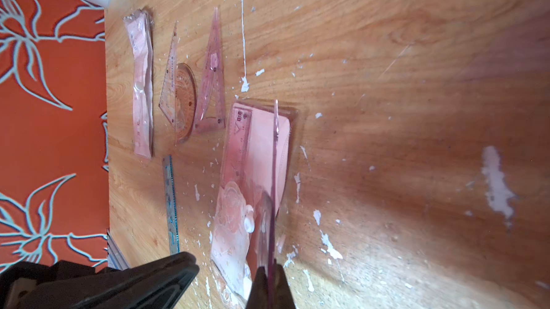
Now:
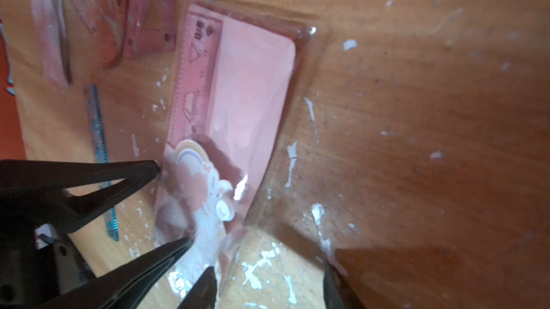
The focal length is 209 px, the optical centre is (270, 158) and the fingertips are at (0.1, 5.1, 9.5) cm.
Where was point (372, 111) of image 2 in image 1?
[335, 148]
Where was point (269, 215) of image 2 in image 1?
[288, 225]
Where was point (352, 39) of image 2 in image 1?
[319, 112]
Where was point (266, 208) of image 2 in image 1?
[286, 220]
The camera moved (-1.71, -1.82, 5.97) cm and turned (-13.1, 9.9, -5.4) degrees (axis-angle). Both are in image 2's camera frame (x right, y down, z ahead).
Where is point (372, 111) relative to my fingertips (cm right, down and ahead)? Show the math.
Same point in image 1: (335, 148)
Lens distortion: small
With the camera's turn undone = (335, 148) rotated by (13.1, -9.9, 5.4) degrees = (301, 105)
Parallax in x = 301 - 372 = -71 px
Pixels from centre = 301 - 270 = 31 px
Depth = (focal length × move right - pixels from centre × move ahead) / parallax = (209 × (-1.71) - 31 × 5.97) / (-71) = (-357.39 - 185.07) / (-71) = -542.46 / (-71) = 7.6 cm
Right of the camera = (x - centre x) × depth / focal length = (372 - 270) × 7.6 / 209 = 3.7 cm
Down from the camera = (y - centre y) × depth / focal length = (111 - 158) × 7.6 / 209 = -1.7 cm
Offset = (right, down, depth) - fingertips = (3.7, -1.7, 7.6) - (0.1, 5.1, 9.5) = (3.6, -6.8, -1.9) cm
Would closing now pinch that exact spot? no
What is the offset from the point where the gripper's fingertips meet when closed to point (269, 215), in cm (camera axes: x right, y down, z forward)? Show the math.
Same point in image 1: (288, 225)
Lens distortion: small
With the camera's turn undone = (288, 225) rotated by (13.1, -9.9, 5.4) degrees = (248, 175)
Parallax in y = 175 - 215 = -40 px
Pixels from centre = 175 - 158 = 17 px
Depth = (focal length × move down - pixels from centre × move ahead) / parallax = (209 × (-1.82) - 17 × 5.97) / (-40) = (-380.38 - 101.49) / (-40) = -481.87 / (-40) = 12.0 cm
Right of the camera ≈ 0.0 cm
Down from the camera ≈ 3.1 cm
Offset = (right, down, depth) - fingertips = (0.0, 3.1, 12.0) - (0.1, 5.1, 9.5) = (-0.1, -2.0, 2.5) cm
Would closing now pinch that exact spot? no
